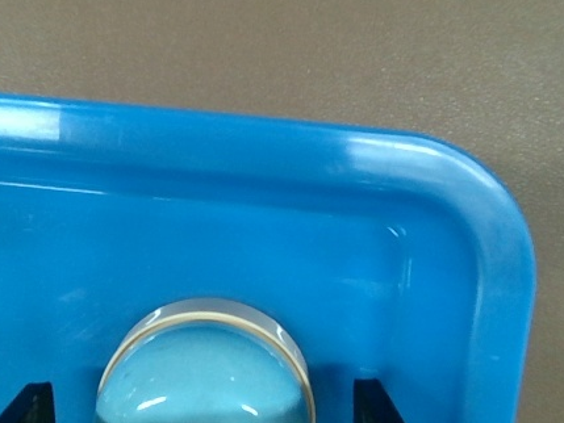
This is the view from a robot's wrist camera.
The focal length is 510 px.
**Question:** what depth is the pale blue domed bell at (205, 411) at
I need it in centimeters.
**Answer:** 12.2 centimetres

**Question:** the camera and the point at (203, 120) less than 20 centimetres apart? Reply YES or NO.
**Answer:** YES

**Question:** What distance is the point at (201, 54) from the camera at in centimeters?
**Answer:** 14.7 centimetres

**Question:** Find the depth of the point at (416, 422). I need it in centimeters.
**Answer:** 14.7 centimetres

**Question:** From the viewpoint of this shot, is the point at (257, 158) under 6.1 centimetres away? Reply YES or NO.
**Answer:** NO

**Question:** what depth is the point at (288, 54) at
I need it in centimeters.
**Answer:** 14.9 centimetres

**Question:** How far does the camera sit from the point at (17, 179) in centimeters?
**Answer:** 14.5 centimetres

**Question:** Check whether the distance from the camera to the point at (149, 271) is below 8 centimetres. Reply YES or NO.
**Answer:** NO

